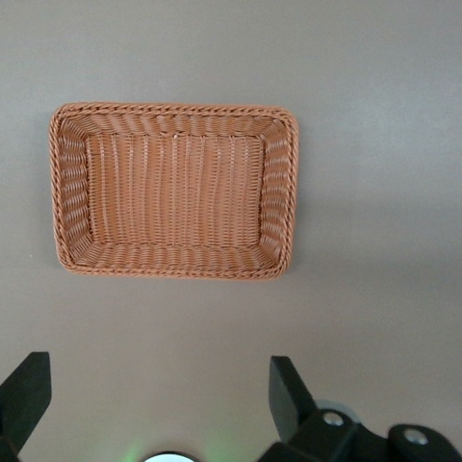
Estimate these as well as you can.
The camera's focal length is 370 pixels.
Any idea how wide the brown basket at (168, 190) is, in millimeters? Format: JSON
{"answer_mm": 240}

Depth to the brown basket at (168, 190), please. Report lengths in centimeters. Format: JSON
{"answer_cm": 58.2}

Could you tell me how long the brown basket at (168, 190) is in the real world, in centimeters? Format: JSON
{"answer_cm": 34.3}

